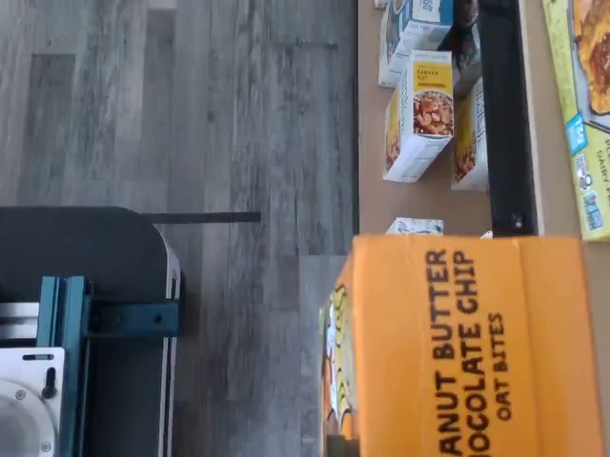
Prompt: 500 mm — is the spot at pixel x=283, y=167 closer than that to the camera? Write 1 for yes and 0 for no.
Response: 0

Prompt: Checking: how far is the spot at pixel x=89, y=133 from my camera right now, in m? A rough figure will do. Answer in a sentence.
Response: The distance from the camera to the spot at pixel x=89, y=133 is 1.06 m.

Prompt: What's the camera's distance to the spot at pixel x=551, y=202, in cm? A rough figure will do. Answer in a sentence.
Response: The distance from the camera to the spot at pixel x=551, y=202 is 31 cm.

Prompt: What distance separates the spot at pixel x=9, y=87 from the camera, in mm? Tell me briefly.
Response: The depth of the spot at pixel x=9, y=87 is 1079 mm.

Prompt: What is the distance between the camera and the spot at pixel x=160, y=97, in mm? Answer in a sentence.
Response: From where the picture was taken, the spot at pixel x=160, y=97 is about 1085 mm away.

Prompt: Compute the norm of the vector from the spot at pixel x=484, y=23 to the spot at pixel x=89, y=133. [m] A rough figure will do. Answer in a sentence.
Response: The actual distance between the spot at pixel x=484, y=23 and the spot at pixel x=89, y=133 is close to 0.86 m.

